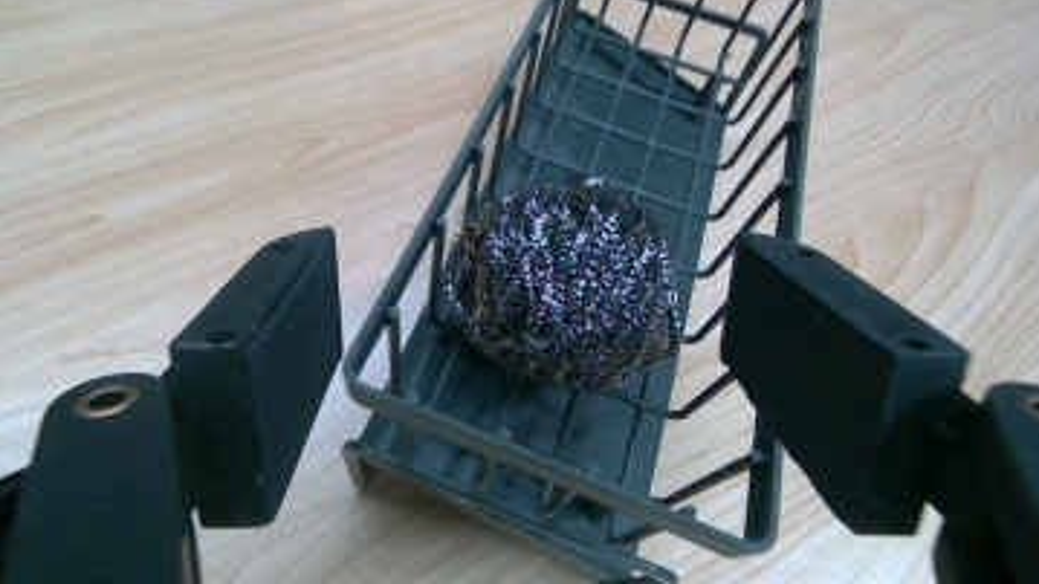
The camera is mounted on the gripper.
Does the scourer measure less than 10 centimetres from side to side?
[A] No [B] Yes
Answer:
B
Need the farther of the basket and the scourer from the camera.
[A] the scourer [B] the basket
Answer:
B
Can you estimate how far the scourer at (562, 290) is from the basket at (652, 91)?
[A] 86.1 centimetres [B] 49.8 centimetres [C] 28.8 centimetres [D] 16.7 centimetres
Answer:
D
